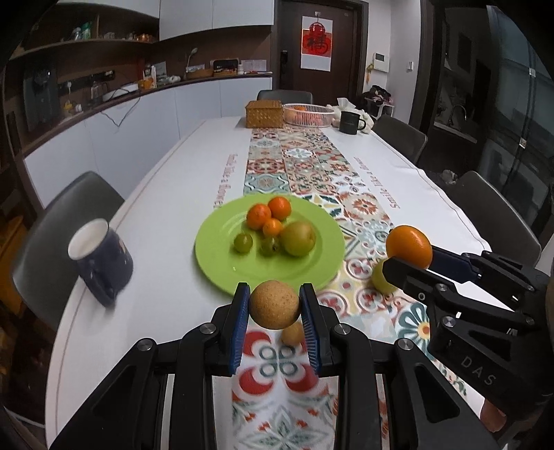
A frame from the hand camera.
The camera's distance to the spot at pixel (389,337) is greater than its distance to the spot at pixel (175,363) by 15 cm.
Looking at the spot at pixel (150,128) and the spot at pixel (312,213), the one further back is the spot at pixel (150,128).
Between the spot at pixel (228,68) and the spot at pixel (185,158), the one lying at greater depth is the spot at pixel (228,68).
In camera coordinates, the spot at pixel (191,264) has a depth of 30 cm.
